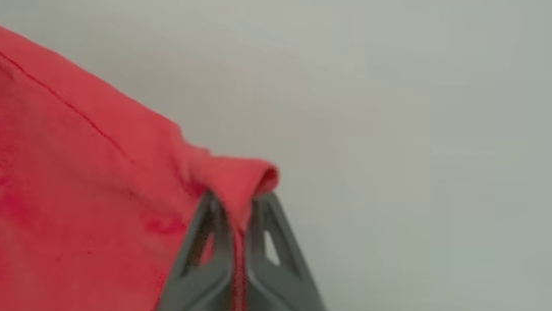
Q: What is the depth value of the surface at (476,167)? Use inches. Just the number.
A: 12.7
Q: Work out how far the surface at (340,246) is from the camera's viewpoint. Use inches. Just the number.
A: 15.4
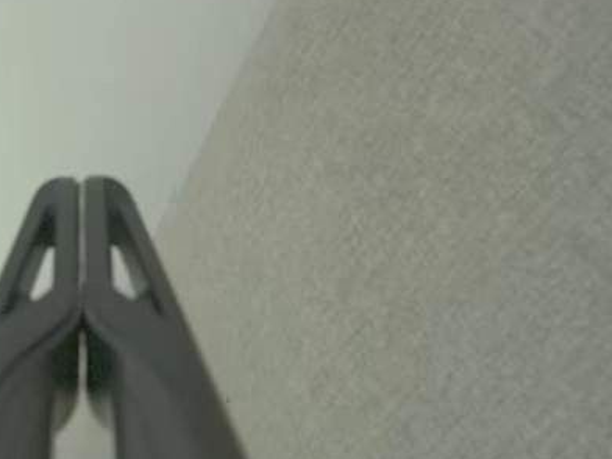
Q: What is the depth value of the surface at (556,295)? Use inches. Just the number.
A: 8.2
Q: Work out how far the surface at (67,63) is from the camera's viewpoint. Use inches. Just the number.
A: 24.7
